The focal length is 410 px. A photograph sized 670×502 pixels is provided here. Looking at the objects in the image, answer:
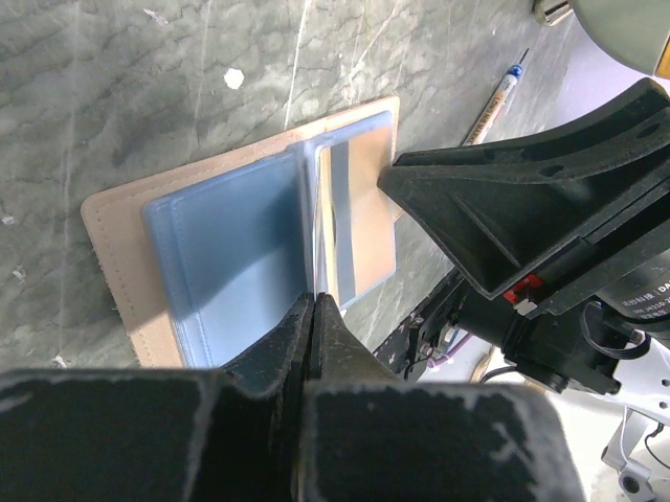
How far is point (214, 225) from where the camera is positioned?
14.3 centimetres

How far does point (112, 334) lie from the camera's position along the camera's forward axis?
13.3 cm

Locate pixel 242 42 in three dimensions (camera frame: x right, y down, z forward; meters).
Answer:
(-0.029, -0.068, 0.130)

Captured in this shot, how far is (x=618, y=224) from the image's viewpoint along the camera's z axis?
154 millimetres

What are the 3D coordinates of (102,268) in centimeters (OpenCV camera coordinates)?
(-6.9, 0.4, 12.1)

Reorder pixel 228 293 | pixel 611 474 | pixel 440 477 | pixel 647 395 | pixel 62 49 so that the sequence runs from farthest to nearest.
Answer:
pixel 611 474, pixel 647 395, pixel 228 293, pixel 62 49, pixel 440 477

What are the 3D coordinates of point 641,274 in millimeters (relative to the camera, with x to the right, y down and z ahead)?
(126, 9, 166)

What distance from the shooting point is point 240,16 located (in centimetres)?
12.6

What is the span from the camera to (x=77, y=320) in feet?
0.400

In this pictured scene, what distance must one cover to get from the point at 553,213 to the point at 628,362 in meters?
0.249

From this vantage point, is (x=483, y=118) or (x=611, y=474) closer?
(x=483, y=118)

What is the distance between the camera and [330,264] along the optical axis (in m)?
0.206

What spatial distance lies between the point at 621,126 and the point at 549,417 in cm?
18.9

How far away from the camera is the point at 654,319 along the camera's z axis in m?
0.178

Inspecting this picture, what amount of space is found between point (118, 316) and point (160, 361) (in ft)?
0.094

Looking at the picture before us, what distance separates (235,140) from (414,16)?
4.70 inches

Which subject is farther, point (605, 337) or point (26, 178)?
point (605, 337)

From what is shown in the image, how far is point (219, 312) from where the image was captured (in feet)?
0.525

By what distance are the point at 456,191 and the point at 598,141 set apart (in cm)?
6.5

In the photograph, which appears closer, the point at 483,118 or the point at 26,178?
the point at 26,178

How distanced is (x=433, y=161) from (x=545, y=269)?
7.6cm

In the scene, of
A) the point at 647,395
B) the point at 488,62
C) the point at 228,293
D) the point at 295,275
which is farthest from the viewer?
the point at 647,395

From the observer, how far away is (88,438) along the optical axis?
32 millimetres
